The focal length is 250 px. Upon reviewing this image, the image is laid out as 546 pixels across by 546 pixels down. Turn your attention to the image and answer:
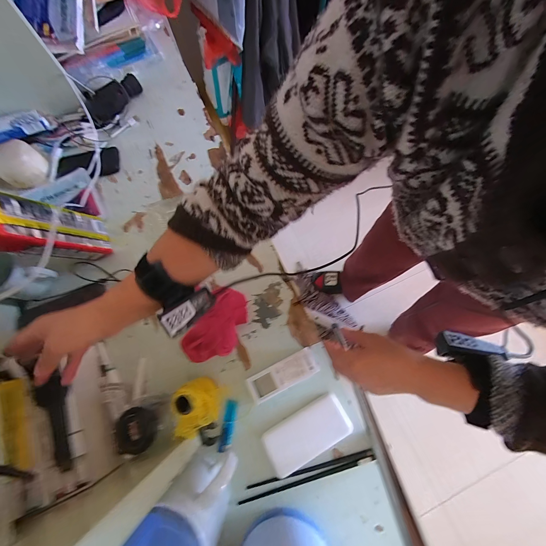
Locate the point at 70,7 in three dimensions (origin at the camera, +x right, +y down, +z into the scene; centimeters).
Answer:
(-42.9, -56.1, 53.2)

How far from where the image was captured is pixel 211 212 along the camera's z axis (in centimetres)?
27.7

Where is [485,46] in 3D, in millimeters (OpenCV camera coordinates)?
(115, -123, 136)

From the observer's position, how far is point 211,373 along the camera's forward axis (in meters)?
0.445

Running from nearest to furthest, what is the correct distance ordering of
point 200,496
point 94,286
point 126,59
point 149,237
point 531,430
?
point 531,430, point 200,496, point 94,286, point 149,237, point 126,59

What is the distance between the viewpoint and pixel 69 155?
57.6 cm

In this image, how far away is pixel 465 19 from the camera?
129mm

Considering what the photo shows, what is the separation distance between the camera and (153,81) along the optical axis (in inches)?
23.98

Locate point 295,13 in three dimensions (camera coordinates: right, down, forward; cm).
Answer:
(7.9, -89.3, 86.7)

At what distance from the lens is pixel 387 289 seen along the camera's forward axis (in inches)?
44.31

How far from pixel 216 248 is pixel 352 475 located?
1.355 feet

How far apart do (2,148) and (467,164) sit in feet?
2.558

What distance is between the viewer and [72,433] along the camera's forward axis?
0.351m

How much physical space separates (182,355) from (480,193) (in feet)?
1.499

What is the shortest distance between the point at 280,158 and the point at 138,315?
0.811ft

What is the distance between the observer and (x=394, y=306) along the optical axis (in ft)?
3.624

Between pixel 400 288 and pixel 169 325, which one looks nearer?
pixel 169 325

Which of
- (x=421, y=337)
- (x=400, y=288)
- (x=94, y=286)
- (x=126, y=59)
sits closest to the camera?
(x=94, y=286)

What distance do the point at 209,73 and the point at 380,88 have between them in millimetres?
1080

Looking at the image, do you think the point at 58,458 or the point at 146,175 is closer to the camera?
the point at 58,458

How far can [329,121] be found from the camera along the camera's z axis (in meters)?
0.193

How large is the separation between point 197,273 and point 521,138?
0.300m

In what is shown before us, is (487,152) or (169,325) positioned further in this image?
(169,325)
